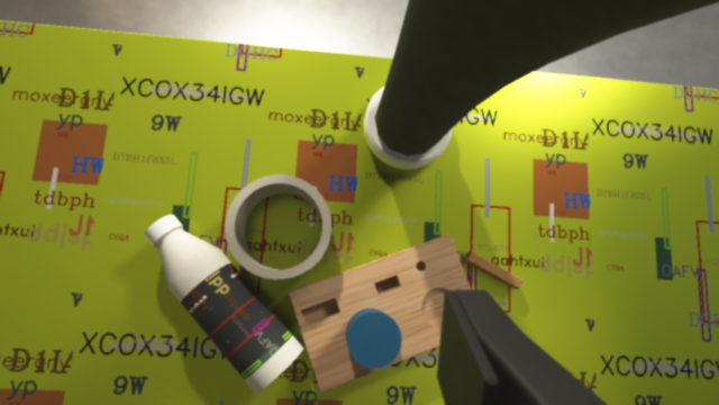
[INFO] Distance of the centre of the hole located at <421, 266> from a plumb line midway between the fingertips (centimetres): 12
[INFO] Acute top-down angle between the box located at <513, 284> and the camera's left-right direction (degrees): 29
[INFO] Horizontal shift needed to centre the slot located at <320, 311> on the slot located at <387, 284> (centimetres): 7
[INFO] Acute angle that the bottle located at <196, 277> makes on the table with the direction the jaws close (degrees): 48
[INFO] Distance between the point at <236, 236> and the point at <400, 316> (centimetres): 16
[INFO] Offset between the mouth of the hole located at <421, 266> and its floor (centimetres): 1
